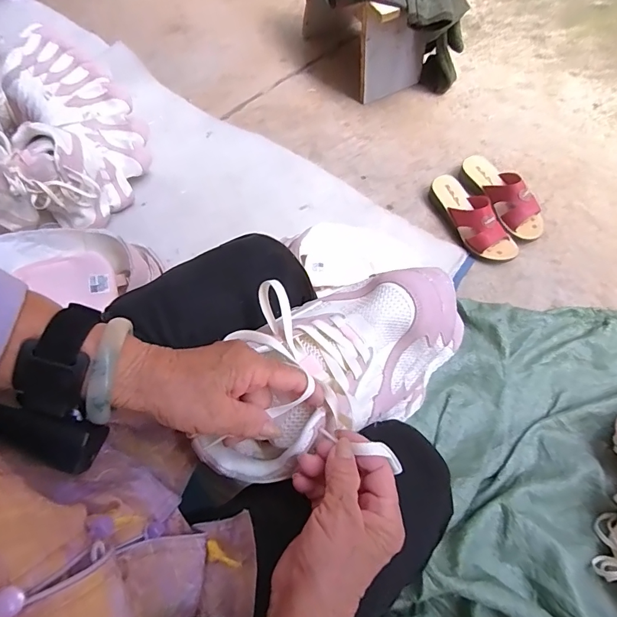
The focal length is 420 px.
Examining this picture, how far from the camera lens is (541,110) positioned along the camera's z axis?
1066 millimetres

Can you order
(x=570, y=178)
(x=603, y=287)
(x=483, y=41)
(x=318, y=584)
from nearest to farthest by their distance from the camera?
(x=318, y=584) → (x=603, y=287) → (x=570, y=178) → (x=483, y=41)

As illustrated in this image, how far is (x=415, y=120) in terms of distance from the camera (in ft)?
3.347

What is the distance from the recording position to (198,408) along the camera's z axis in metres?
0.253

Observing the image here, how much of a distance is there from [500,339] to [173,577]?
0.668m

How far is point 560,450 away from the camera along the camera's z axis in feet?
2.346

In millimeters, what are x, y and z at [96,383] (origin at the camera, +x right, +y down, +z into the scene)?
(-122, 43, 238)

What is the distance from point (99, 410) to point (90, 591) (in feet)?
0.320

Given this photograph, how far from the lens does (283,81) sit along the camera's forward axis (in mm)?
1067

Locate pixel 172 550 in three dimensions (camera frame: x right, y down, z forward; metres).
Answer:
(-0.090, 0.160, 0.276)

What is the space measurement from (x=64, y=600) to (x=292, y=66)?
1191mm

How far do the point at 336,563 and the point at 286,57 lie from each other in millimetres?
1187

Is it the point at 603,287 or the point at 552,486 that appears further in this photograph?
the point at 603,287

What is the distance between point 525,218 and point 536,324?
0.773ft

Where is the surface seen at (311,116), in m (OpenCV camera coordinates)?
(0.008, -0.467, 1.014)

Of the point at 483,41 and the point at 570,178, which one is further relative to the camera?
the point at 483,41

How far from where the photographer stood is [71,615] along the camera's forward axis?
6.48 inches

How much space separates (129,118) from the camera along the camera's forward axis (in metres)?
0.883

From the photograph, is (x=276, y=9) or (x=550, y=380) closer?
(x=550, y=380)

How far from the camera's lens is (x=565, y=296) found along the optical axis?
0.857 m

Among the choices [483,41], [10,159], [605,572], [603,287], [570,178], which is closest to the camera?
[605,572]

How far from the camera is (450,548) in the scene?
62.8 cm

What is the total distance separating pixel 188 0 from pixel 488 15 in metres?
0.874
